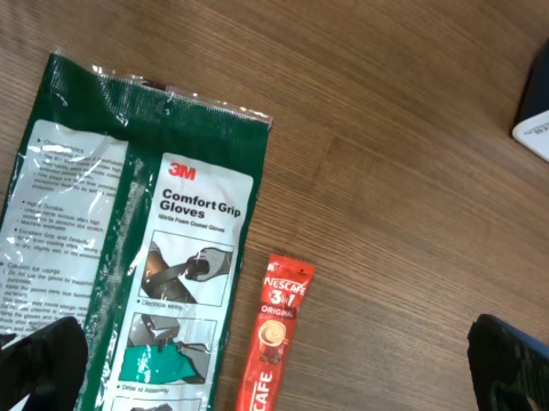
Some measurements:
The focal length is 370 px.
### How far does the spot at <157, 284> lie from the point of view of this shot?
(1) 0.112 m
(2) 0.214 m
2

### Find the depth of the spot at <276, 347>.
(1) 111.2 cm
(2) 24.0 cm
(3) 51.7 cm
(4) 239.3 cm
2

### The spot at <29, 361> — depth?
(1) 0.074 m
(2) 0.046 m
1

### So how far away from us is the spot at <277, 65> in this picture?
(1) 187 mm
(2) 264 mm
2

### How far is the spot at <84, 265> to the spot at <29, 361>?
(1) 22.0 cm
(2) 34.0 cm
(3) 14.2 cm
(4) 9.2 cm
3

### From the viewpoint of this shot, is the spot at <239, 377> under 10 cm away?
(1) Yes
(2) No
2

